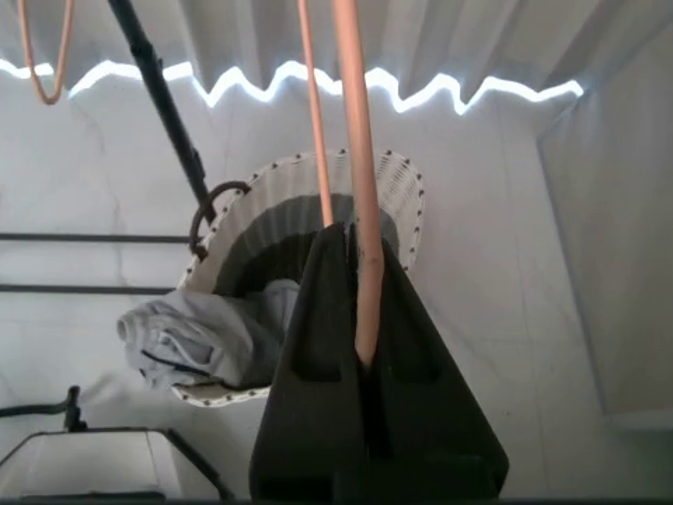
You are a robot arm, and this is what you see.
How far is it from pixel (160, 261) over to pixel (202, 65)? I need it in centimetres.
56.0 centimetres.
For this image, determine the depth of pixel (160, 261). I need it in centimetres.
116.4 centimetres.
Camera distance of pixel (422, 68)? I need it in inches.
52.3 inches.
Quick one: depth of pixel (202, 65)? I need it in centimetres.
124.6 centimetres.
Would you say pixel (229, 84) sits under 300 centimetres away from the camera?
Yes.
